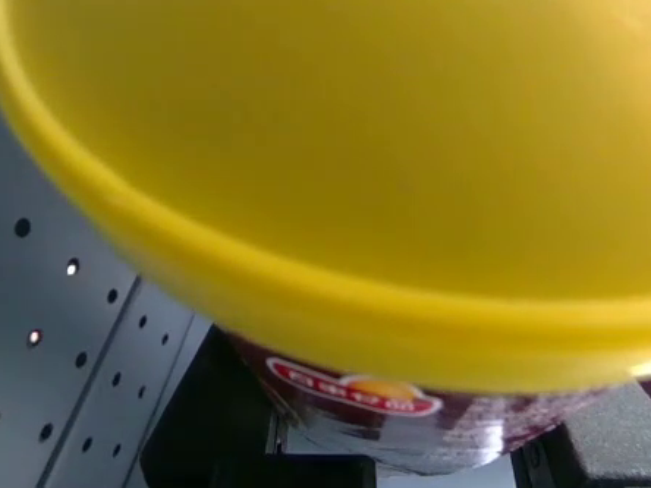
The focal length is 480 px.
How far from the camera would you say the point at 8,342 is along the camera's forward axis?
0.15 m

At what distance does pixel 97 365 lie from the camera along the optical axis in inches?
7.35

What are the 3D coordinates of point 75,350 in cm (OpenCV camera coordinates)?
(-8.9, 3.8, 17.4)

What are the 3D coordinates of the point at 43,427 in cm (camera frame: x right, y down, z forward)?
(-9.7, 6.4, 16.8)

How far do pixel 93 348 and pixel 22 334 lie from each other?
0.03m

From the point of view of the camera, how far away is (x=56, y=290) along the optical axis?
0.16m

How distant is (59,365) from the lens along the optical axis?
0.550ft

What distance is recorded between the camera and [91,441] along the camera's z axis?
0.19 metres

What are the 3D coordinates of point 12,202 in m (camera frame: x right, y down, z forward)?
(-0.089, -0.012, 0.140)

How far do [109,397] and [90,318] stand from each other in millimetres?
38

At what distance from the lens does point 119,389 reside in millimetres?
201

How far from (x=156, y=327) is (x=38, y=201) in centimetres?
8.7

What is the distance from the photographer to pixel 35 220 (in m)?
0.15

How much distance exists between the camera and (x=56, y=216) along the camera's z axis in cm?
15.6

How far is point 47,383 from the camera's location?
0.537ft

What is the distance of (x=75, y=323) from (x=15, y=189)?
0.05 metres
